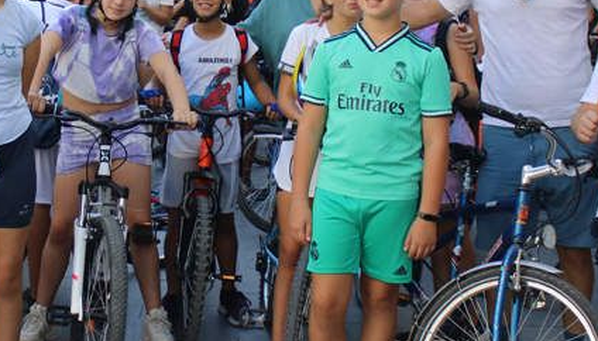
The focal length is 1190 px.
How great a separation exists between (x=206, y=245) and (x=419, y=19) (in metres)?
1.39

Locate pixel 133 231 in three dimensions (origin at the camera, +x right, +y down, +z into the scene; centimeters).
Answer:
(-75, 28, 540)

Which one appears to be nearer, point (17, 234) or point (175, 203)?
point (17, 234)

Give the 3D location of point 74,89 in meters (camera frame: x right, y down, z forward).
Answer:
(-1.03, -0.37, 5.41)

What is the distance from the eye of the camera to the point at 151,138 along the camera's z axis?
17.8ft

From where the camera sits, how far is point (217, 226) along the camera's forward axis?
6110mm

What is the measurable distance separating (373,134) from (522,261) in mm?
683

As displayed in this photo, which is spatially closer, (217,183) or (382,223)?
(382,223)

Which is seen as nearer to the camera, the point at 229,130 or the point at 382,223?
the point at 382,223

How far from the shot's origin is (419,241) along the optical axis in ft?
14.1

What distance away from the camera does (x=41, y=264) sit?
5.65m

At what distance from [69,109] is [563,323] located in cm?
238

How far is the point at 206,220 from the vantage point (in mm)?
5452

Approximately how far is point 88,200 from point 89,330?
0.53m

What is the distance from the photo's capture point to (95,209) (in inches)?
192

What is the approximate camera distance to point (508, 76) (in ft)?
16.5

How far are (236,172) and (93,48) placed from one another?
40.6 inches

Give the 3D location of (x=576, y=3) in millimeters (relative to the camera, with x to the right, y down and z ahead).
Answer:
(1130, -688, 4993)

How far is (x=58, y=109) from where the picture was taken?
5474 mm

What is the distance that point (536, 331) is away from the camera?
441 cm

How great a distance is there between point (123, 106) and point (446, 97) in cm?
176
